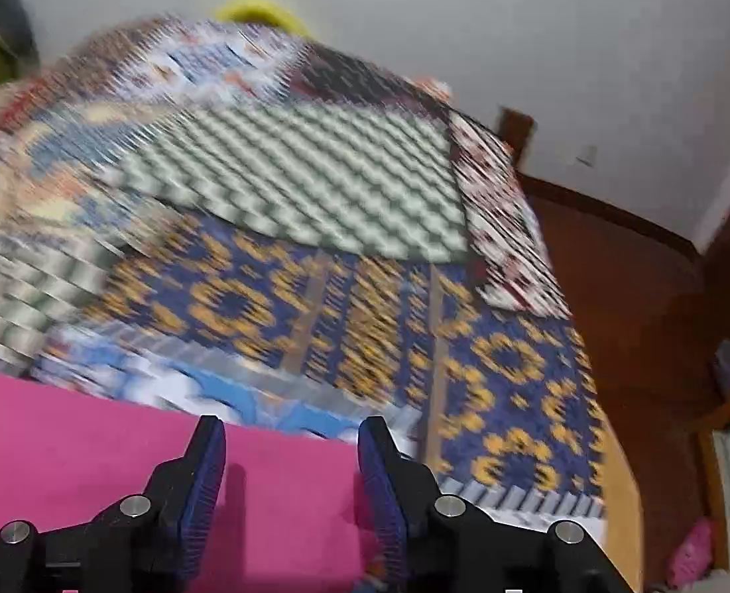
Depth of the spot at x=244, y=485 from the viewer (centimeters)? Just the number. 14.1
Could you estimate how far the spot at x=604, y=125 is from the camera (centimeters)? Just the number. 128.7
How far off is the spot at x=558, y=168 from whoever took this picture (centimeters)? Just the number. 146.0
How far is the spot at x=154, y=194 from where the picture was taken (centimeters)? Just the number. 25.2
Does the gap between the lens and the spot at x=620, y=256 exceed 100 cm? Yes.
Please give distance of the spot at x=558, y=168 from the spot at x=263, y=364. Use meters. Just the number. 1.622
